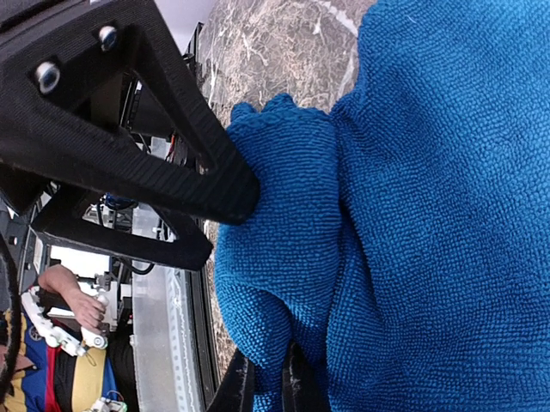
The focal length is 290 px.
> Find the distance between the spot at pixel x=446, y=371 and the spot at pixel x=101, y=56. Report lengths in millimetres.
124 millimetres
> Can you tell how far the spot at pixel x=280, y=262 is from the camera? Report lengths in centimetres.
7.9 centimetres
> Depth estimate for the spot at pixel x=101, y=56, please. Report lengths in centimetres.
6.7 centimetres
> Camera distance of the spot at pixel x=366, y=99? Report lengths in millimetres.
77 millimetres
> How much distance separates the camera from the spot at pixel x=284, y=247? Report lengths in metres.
0.079 metres
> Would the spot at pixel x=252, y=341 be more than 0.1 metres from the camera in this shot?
No
